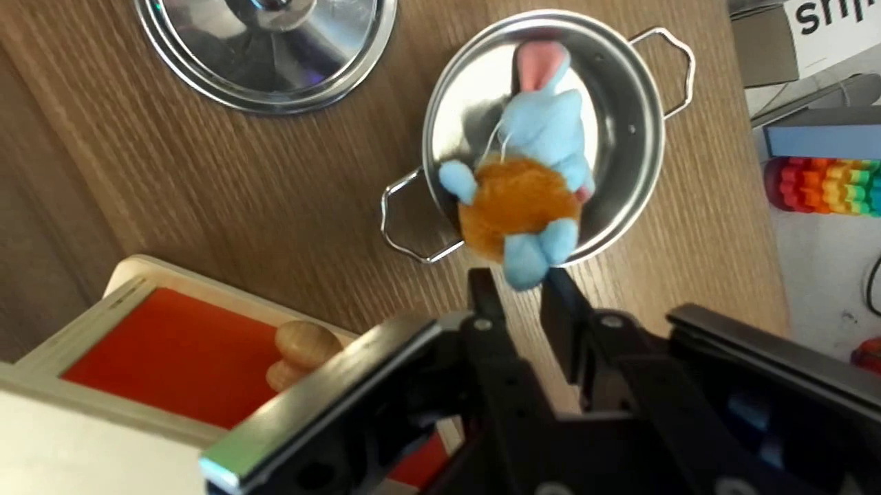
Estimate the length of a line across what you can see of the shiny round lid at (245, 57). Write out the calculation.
Actual size ≈ 8.4 cm
Endpoints: (161, 57), (379, 57)
Apparent size = 379 − 161 = 218 px
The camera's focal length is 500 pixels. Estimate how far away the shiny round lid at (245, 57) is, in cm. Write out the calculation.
Distance = focal length × actual size ÷ apparent size = 500 × 8.4 ÷ 218 = 19.3 cm
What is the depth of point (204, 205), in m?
0.210
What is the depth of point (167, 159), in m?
0.204
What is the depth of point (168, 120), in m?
0.202
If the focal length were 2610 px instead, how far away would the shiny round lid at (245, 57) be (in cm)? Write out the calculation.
Distance = focal length × actual size ÷ apparent size = 2610 × 8.4 ÷ 218 = 100.6 cm
